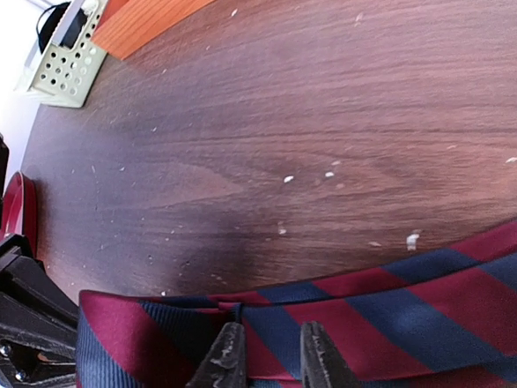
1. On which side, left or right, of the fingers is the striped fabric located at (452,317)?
right
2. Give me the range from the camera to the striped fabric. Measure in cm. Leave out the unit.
8.5
